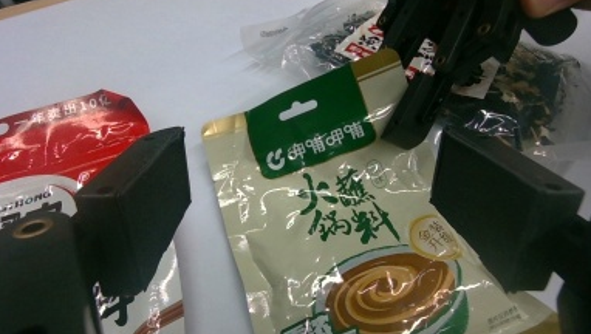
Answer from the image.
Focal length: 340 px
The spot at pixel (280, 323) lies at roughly 15.3 cm from the camera.
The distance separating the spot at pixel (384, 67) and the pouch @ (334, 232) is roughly 10.6 cm.
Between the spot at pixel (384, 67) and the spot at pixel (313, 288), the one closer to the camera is the spot at pixel (313, 288).
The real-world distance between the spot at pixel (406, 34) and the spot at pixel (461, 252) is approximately 13.2 cm.
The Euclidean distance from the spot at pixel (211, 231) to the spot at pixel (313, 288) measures 6.6 cm.
